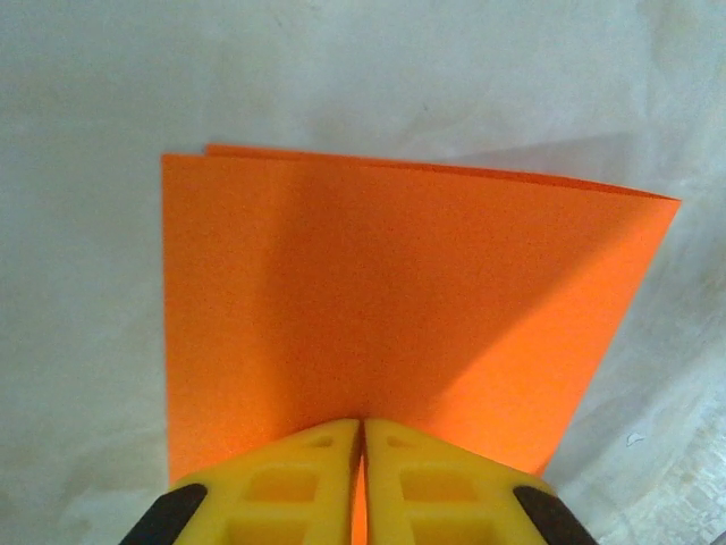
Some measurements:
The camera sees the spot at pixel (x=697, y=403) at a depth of 207 millimetres.
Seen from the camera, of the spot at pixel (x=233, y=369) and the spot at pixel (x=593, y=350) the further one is the spot at pixel (x=593, y=350).
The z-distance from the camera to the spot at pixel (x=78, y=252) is 54 millimetres.
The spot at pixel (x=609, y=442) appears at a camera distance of 170 millimetres.
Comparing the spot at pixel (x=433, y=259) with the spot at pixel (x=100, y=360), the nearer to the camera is the spot at pixel (x=100, y=360).
